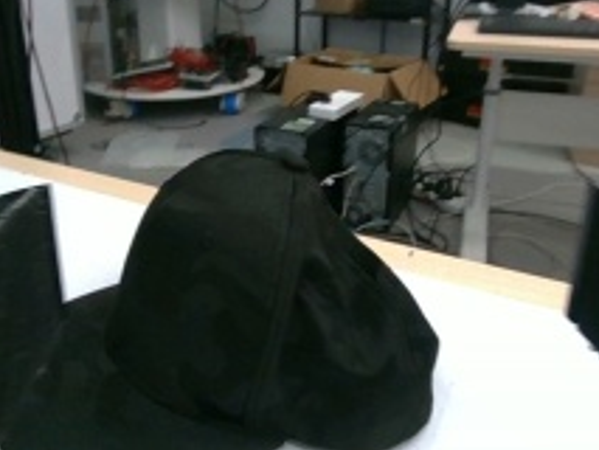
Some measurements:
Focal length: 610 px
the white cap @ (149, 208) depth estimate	Not in view.
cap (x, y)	(260, 310)
